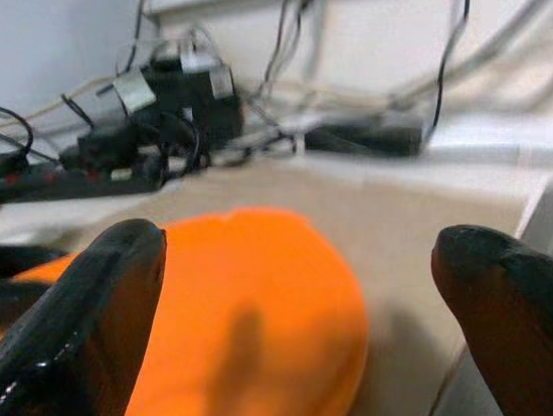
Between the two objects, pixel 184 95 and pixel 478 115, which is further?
pixel 184 95

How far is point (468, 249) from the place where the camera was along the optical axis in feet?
0.277

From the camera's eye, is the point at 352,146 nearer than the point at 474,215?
No

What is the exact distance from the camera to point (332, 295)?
224 millimetres

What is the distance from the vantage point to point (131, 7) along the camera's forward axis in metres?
0.686

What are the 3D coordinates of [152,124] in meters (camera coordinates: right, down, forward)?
(-0.161, -0.108, 0.514)

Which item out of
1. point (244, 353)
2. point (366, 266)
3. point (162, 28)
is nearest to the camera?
point (244, 353)

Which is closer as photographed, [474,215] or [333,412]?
[333,412]

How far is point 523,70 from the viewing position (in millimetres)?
398

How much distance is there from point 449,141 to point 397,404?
1.120ft

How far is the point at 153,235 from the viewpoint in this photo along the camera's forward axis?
0.303 feet

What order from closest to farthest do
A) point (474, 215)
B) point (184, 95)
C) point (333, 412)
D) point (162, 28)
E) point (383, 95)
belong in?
point (333, 412)
point (474, 215)
point (383, 95)
point (184, 95)
point (162, 28)

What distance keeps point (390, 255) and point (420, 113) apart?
9.56 inches

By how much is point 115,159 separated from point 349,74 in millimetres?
310

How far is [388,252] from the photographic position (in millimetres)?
278

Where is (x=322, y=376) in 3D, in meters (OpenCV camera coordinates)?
(0.020, 0.074, 0.177)

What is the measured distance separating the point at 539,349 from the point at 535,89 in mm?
421

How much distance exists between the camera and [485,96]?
1.404 ft

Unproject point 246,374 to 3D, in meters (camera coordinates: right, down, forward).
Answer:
(-0.014, 0.077, 0.188)

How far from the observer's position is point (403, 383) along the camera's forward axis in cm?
18.0

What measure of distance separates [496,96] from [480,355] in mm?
415

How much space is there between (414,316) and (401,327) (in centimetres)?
1.2

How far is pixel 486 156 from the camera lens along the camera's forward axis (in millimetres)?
414
